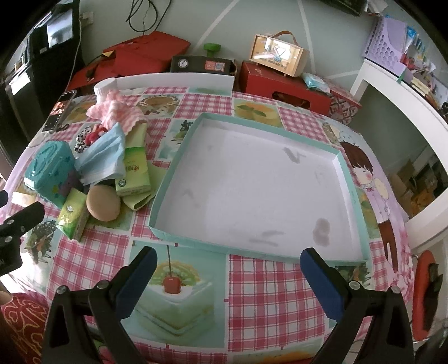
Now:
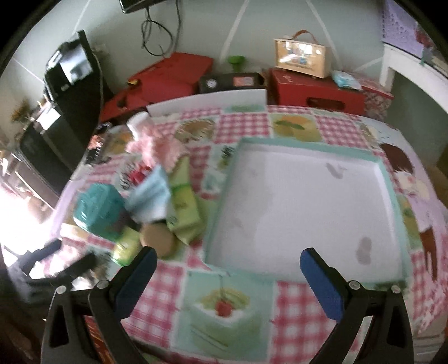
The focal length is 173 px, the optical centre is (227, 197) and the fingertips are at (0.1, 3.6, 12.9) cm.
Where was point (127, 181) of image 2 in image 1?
[81, 143]
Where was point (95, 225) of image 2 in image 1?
[42, 182]
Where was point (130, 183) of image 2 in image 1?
[84, 145]
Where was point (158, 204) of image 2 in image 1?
[109, 162]
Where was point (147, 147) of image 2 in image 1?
[108, 111]
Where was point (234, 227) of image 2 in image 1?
[184, 195]
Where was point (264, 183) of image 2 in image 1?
[220, 158]
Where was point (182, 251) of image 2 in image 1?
[128, 218]
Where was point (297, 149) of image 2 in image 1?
[257, 131]
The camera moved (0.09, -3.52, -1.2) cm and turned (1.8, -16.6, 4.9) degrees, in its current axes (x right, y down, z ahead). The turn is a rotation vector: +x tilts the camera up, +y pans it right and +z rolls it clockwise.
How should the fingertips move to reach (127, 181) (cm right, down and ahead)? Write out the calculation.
Same point in image 1: (81, 143)
Lens distortion: too large to triangulate
Depth ≈ 28.6 cm
Right of the camera ≈ -18.9 cm
Down from the camera ≈ -3.0 cm
Offset = (right, down, depth) − fingertips = (-18.9, -3.0, 28.6) − (0.1, 3.6, 12.9) = (-19.0, -6.6, 15.7) cm
Would the fingertips close on that exact spot? no
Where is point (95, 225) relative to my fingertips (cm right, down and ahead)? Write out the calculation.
Same point in image 1: (42, 182)
Lens distortion: too large to triangulate
Depth ≈ 18.7 cm
Right of the camera ≈ -18.4 cm
Down from the camera ≈ 3.9 cm
Offset = (right, down, depth) − fingertips = (-18.4, 3.9, 18.7) − (0.1, 3.6, 12.9) = (-18.5, 0.3, 5.8) cm
Would the fingertips close on that exact spot? no
